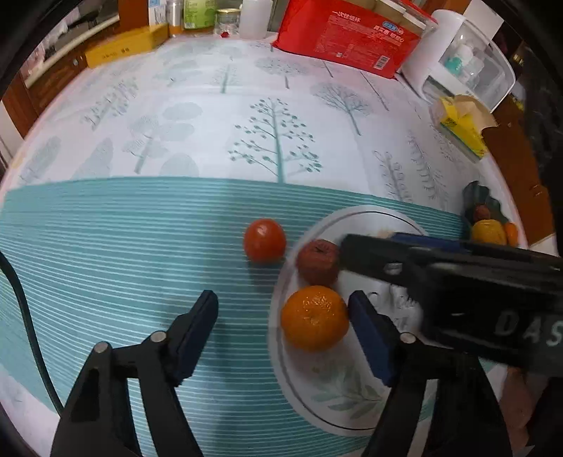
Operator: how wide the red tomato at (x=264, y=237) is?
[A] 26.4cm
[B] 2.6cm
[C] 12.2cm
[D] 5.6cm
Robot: B
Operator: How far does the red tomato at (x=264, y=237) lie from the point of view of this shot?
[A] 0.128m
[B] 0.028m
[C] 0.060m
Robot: A
